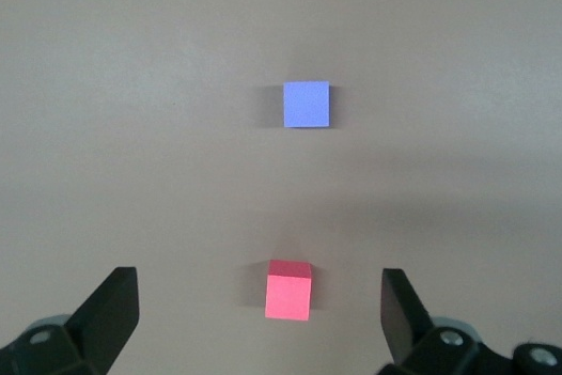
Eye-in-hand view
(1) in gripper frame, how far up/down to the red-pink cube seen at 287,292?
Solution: In the gripper's frame, the vertical correction needed to align with the red-pink cube seen at 287,292 is 7.4in down.
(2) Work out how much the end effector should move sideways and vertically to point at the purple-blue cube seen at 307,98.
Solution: Lining up the fingers on the purple-blue cube seen at 307,98 means moving them 1.5in right and 3.0in up.
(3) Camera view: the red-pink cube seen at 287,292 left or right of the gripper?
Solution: With the gripper as reference, the red-pink cube seen at 287,292 sits to the right.
